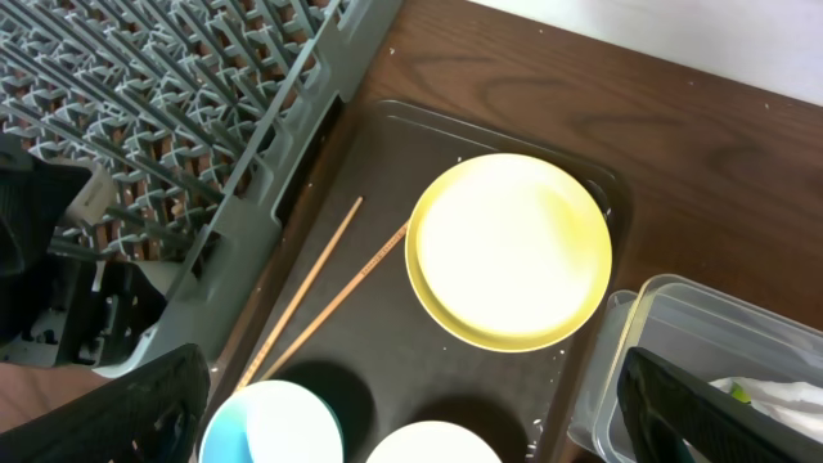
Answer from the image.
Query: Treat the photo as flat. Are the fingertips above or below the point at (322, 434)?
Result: above
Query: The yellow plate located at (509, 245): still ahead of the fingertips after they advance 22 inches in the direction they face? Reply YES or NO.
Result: NO
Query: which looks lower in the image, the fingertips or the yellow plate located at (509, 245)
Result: the fingertips
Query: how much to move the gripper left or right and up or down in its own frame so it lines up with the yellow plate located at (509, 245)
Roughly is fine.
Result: 4 inches right, then 4 inches down
